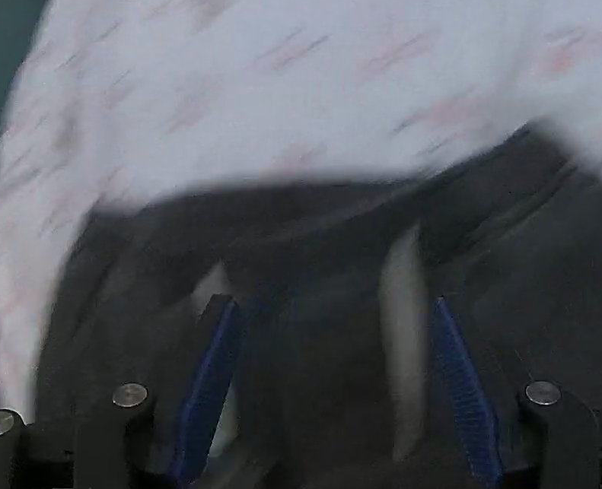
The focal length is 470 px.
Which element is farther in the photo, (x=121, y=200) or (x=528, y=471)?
(x=121, y=200)

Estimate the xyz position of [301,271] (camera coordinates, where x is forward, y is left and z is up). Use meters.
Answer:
(0.251, 0.000, -0.015)

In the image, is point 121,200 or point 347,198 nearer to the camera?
point 347,198

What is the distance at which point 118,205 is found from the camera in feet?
1.211

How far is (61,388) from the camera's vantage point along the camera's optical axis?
306 mm

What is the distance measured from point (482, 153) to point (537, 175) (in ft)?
0.110

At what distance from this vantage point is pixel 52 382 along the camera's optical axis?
31.0 cm

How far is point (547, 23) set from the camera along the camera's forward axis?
225 millimetres

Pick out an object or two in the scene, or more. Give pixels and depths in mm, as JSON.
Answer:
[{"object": "pants", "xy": [547, 258], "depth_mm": 185}, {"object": "white drawstring", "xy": [401, 328], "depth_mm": 219}]

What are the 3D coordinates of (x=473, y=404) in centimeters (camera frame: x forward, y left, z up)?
(8.4, -3.3, -3.2)

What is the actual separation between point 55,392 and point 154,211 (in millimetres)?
160

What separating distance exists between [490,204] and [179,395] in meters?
0.171

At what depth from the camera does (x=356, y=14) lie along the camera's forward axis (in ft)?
0.986

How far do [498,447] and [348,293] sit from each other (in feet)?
0.548

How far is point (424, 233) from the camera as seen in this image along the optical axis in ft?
0.721

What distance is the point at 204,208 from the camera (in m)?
0.292

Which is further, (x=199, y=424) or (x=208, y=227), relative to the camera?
(x=208, y=227)

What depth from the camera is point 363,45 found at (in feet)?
0.954
